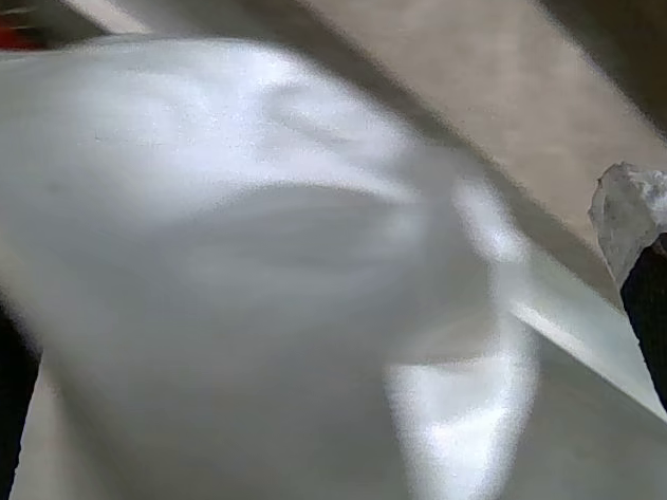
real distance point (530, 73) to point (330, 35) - 12.3 centimeters
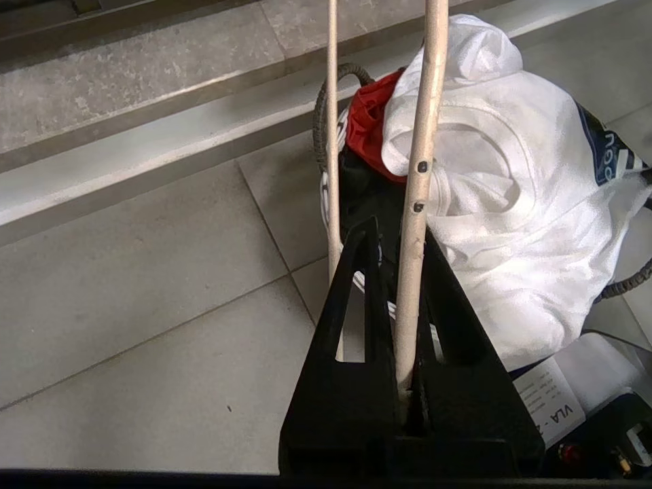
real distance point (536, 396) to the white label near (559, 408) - 4.0 centimeters
